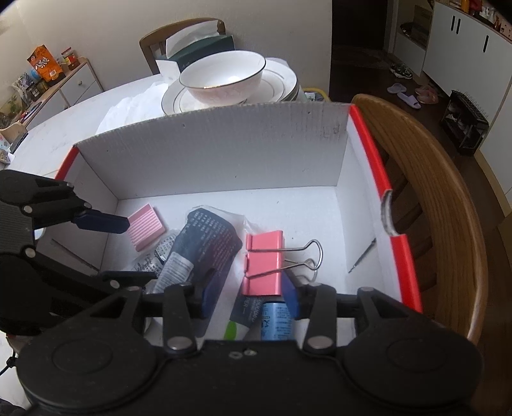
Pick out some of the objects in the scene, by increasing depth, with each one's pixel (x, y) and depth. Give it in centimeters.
- blue battery: [276, 321], 17.1 cm
- pink binder clip: [265, 261], 17.9 cm
- white cardboard box: [307, 171], 23.8 cm
- wooden chair: [432, 203], 24.6 cm
- pink ridged eraser: [145, 226], 26.0 cm
- white bowl: [228, 77], 30.1 cm
- white plate: [289, 78], 31.0 cm
- white plate: [177, 99], 32.7 cm
- green tissue box: [201, 48], 37.2 cm
- wooden chair: [158, 36], 84.2 cm
- slipper: [426, 97], 146.6 cm
- slipper: [411, 100], 147.7 cm
- slipper: [420, 90], 151.3 cm
- slipper: [396, 88], 159.2 cm

